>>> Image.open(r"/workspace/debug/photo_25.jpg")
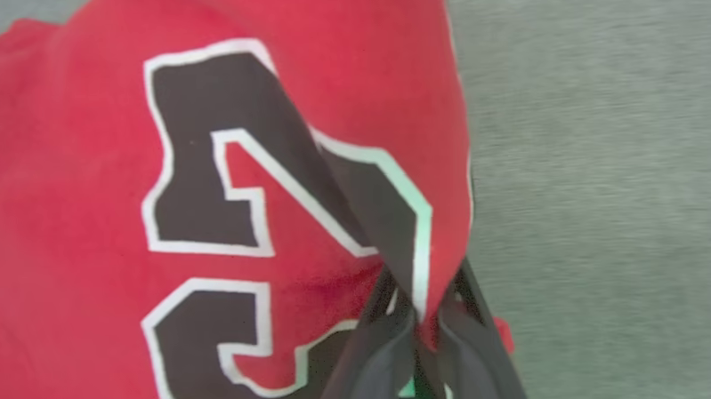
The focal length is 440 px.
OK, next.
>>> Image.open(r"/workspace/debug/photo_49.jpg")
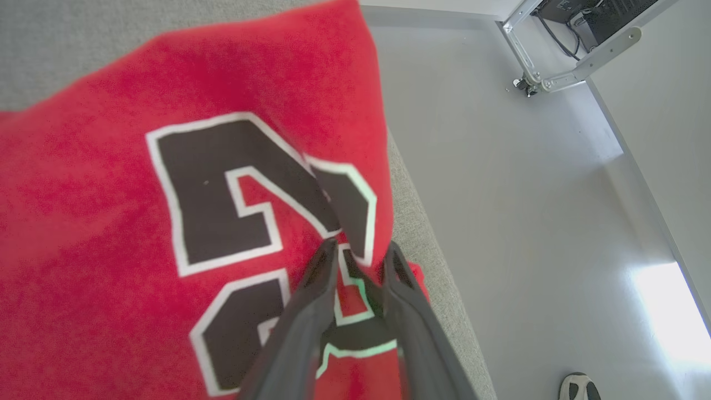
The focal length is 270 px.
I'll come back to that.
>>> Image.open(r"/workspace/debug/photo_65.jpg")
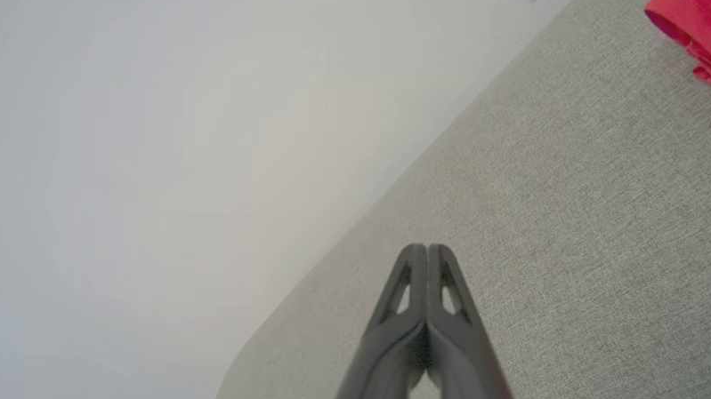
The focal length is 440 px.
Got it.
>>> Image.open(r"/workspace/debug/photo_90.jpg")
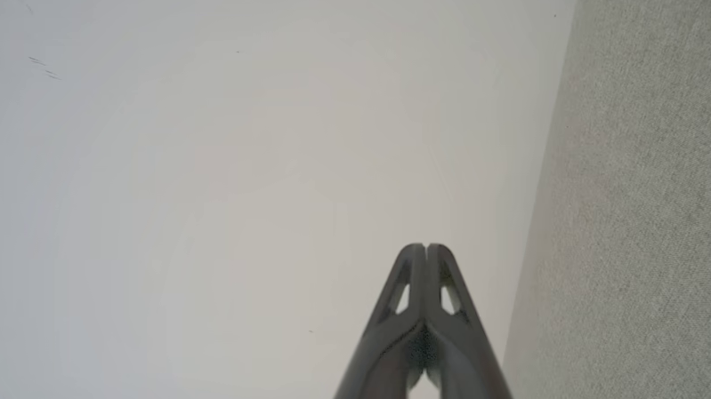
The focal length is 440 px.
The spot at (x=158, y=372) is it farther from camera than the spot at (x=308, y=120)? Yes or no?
yes
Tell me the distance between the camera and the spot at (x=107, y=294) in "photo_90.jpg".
784 mm
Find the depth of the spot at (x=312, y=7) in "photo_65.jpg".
613 mm
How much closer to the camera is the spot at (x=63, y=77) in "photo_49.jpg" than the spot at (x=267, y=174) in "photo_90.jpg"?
563 mm
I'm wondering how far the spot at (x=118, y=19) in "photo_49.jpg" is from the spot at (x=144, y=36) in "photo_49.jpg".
17 mm
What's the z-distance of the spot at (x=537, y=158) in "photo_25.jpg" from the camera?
158 mm
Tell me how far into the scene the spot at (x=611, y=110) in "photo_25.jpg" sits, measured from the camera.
158 mm
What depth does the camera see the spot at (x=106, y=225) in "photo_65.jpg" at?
751 mm
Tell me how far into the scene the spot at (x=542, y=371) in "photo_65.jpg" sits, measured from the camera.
197 mm
